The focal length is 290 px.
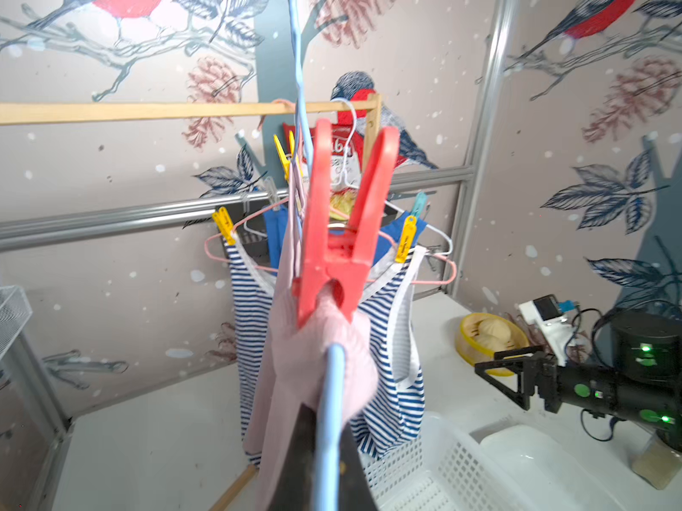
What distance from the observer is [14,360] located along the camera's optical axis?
0.50 meters

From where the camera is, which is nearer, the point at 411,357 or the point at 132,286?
the point at 411,357

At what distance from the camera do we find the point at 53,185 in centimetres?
46.5

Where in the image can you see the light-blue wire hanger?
[330,388]

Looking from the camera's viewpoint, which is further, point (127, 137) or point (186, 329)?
point (186, 329)

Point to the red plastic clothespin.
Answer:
(334, 269)

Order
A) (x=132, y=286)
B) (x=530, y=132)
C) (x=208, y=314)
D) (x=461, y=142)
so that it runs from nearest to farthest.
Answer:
(x=132, y=286) < (x=208, y=314) < (x=530, y=132) < (x=461, y=142)

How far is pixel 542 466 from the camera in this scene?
58.7 cm

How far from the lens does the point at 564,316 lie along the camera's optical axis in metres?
0.45

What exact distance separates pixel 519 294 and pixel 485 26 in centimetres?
71.5

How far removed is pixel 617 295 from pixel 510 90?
553 mm

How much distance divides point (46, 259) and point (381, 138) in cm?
71.1

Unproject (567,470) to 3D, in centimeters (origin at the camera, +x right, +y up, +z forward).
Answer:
(39.4, -35.5, 55.3)

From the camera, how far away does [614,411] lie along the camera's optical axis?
0.40 meters

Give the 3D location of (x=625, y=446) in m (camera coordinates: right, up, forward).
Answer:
(0.569, -0.361, 0.645)

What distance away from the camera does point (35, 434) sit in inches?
21.46

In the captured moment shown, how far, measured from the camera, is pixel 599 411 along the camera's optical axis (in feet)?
1.36

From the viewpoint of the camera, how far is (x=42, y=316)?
52.8 cm

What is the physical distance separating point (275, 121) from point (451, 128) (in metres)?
0.54
